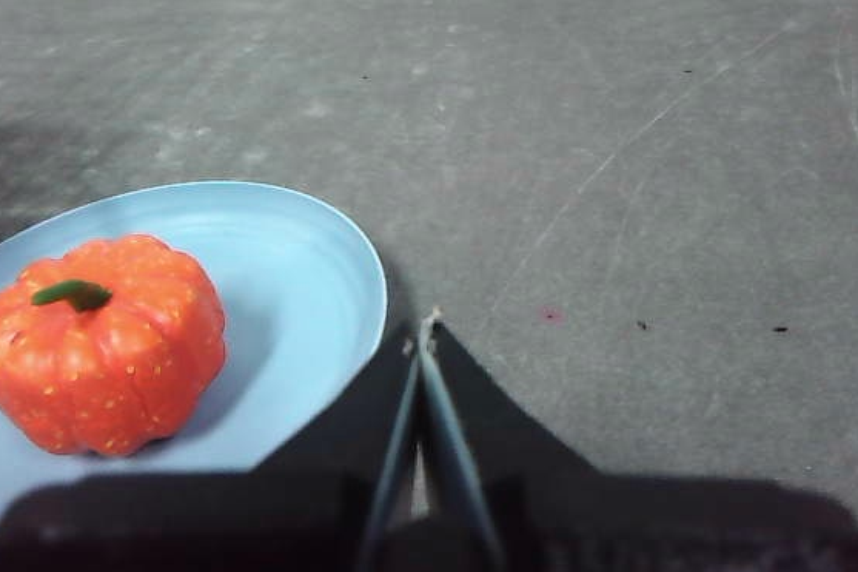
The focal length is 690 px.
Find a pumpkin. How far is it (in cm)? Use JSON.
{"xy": [102, 349], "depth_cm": 22.3}
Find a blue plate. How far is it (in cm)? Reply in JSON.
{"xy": [296, 275], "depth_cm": 32.4}
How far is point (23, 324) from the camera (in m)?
0.229
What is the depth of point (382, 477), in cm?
8.2
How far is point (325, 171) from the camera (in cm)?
40.4
